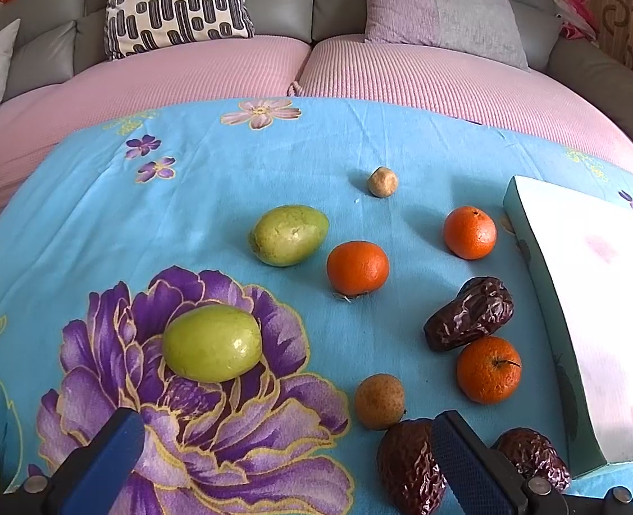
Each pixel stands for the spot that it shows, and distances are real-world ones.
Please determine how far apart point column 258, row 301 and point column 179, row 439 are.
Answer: ~9.1 centimetres
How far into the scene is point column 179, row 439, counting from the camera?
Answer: ~14.1 centimetres
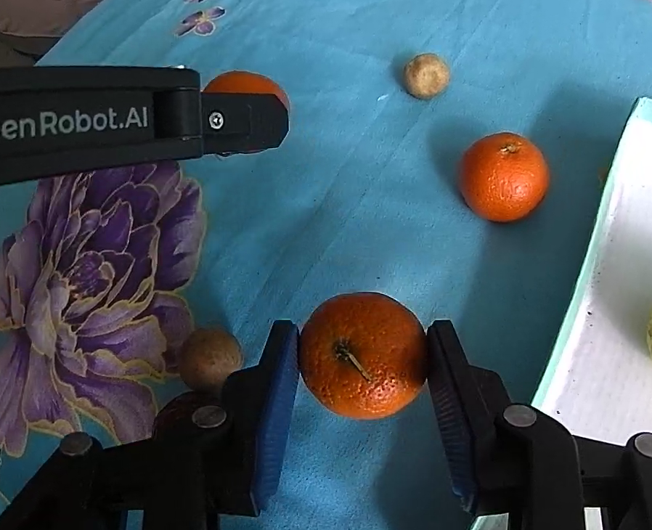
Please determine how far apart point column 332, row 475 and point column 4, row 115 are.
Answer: ~14.5 centimetres
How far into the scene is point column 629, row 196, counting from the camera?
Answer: ~16.6 centimetres
